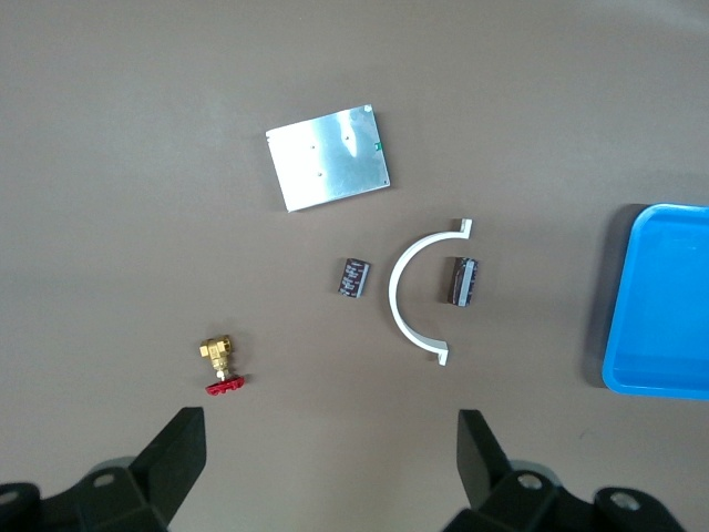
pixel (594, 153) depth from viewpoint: 55.8 cm
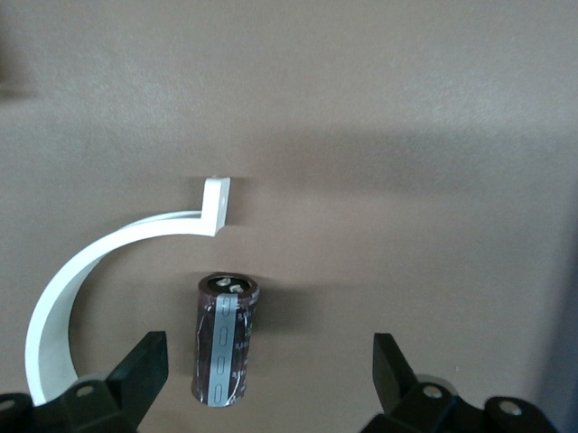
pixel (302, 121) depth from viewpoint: 17.1 cm
